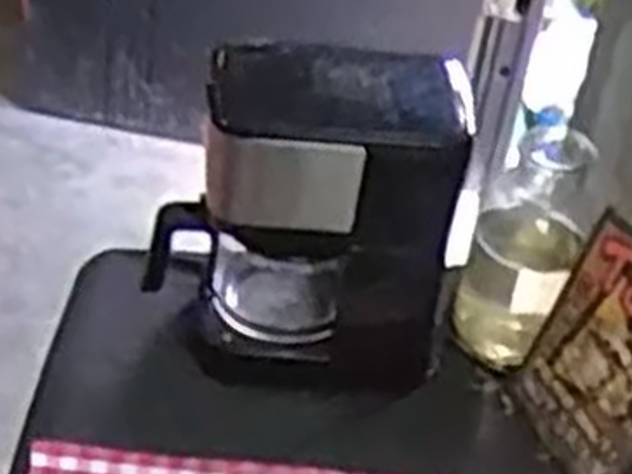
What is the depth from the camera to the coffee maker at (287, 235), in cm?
108.4
